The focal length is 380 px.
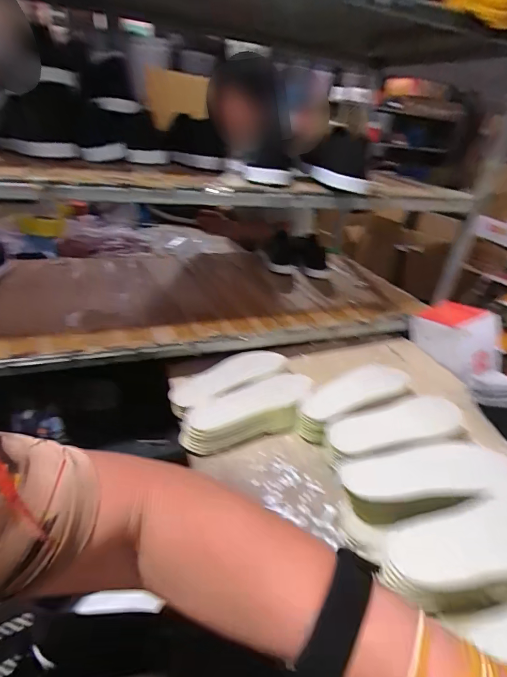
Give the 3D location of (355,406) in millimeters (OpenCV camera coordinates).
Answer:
(172, 115, 637)

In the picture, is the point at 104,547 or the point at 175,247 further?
the point at 175,247

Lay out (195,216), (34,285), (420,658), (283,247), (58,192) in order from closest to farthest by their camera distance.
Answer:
(420,658) → (58,192) → (34,285) → (283,247) → (195,216)

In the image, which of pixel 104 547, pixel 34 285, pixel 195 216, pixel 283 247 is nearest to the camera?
pixel 104 547

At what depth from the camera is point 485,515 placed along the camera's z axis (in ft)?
1.463

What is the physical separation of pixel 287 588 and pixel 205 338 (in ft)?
1.919

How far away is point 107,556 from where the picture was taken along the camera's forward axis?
0.214 metres

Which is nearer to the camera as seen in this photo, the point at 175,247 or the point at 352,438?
the point at 352,438

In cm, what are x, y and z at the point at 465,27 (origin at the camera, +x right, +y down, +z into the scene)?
(34.9, -51.1, 62.3)

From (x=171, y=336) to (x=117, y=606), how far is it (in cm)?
46.1

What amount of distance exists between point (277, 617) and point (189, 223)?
5.144ft

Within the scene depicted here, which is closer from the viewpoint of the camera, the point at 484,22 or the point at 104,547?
the point at 104,547

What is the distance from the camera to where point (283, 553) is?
20.6cm

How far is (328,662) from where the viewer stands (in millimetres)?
325

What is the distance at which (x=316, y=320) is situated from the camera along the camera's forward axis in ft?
2.949

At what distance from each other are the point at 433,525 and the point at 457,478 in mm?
86

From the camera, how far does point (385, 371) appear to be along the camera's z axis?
2.392ft

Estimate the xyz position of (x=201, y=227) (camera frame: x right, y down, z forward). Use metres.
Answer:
(-0.226, -0.481, 1.635)

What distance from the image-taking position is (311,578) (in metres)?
0.200

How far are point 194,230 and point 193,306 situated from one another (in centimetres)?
78.6

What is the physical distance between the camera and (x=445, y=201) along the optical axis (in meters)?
0.790

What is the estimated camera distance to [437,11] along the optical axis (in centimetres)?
59.8

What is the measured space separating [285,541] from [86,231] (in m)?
1.159
